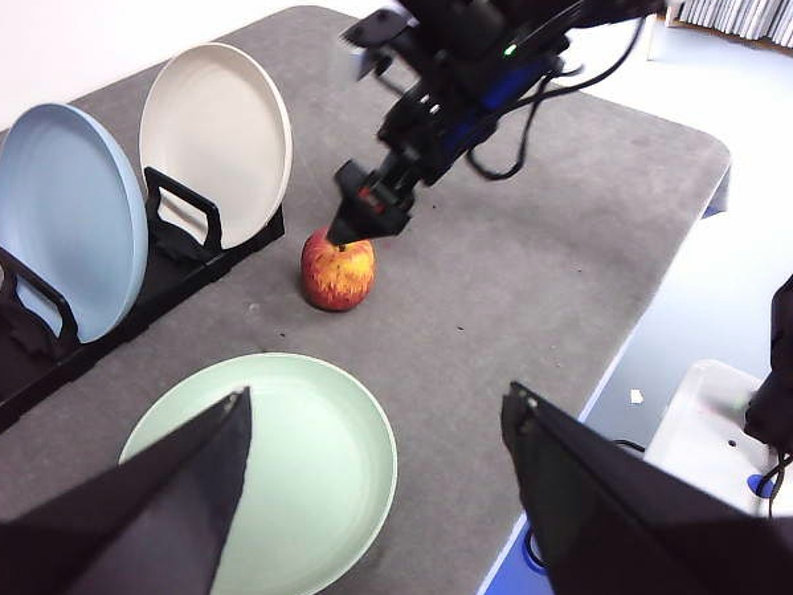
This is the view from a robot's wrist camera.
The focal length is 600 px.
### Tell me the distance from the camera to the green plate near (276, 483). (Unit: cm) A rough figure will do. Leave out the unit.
44

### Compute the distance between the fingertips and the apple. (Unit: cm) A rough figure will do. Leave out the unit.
40

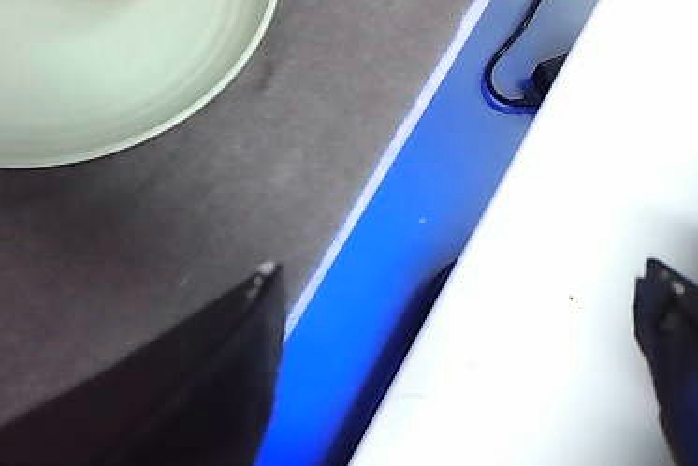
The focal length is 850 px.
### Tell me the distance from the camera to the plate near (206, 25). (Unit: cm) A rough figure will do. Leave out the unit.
38

